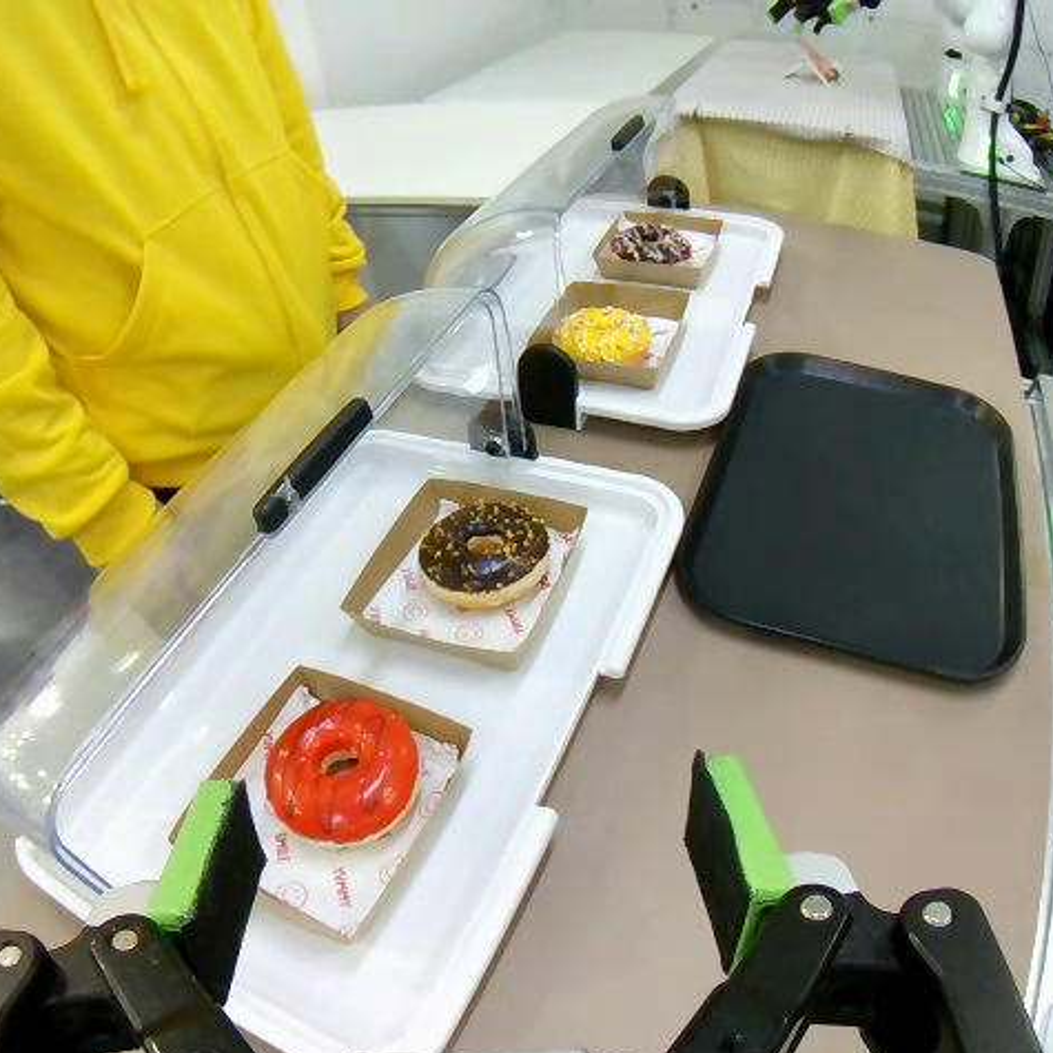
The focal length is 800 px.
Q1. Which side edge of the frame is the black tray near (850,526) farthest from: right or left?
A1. left

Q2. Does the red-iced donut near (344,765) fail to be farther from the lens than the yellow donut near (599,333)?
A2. yes

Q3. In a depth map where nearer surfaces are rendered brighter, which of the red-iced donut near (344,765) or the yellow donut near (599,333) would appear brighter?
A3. the red-iced donut

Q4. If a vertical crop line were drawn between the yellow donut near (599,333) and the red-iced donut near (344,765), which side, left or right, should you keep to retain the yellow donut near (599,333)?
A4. right

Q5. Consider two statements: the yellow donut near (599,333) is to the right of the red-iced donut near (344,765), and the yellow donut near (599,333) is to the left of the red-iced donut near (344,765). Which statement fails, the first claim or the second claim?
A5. the second claim

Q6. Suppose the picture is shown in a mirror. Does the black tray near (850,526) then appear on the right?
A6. no

